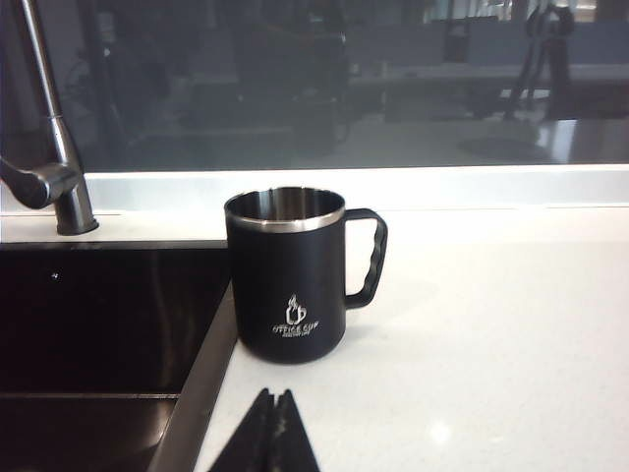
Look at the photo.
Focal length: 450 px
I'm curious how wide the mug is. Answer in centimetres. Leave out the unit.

11.1

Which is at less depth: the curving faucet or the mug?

mug

